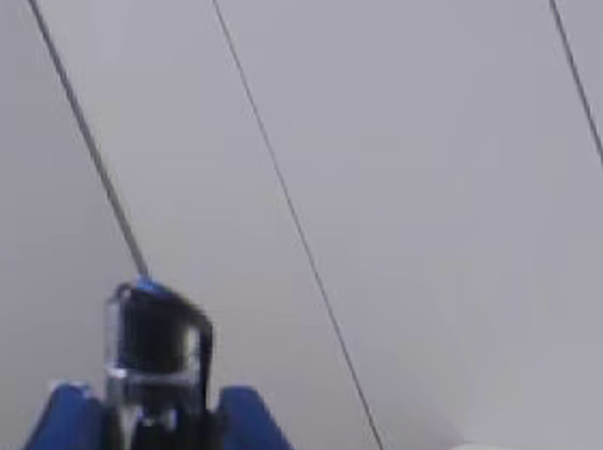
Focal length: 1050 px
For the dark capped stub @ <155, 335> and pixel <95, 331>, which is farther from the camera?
Pixel <95, 331>

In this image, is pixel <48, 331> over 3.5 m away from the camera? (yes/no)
No

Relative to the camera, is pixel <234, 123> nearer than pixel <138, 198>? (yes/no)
Yes

